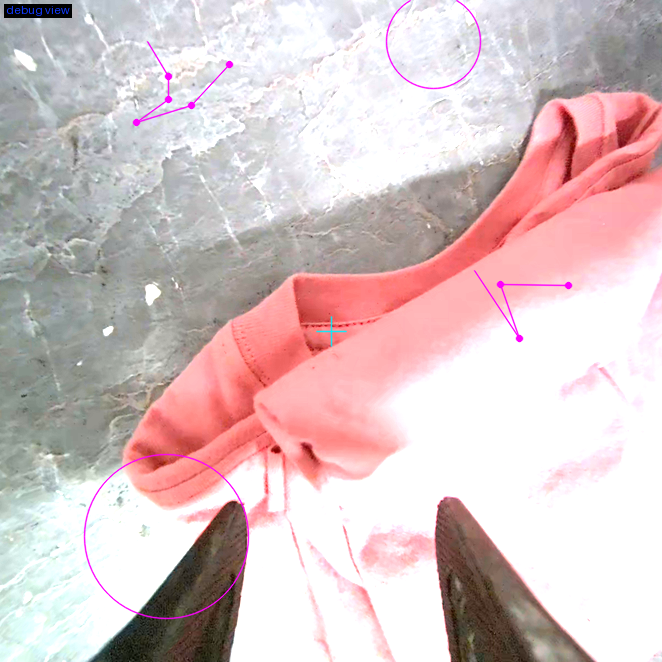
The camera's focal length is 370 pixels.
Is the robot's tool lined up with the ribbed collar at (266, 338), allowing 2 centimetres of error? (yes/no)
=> no
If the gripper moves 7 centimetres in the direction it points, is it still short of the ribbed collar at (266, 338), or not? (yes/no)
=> no
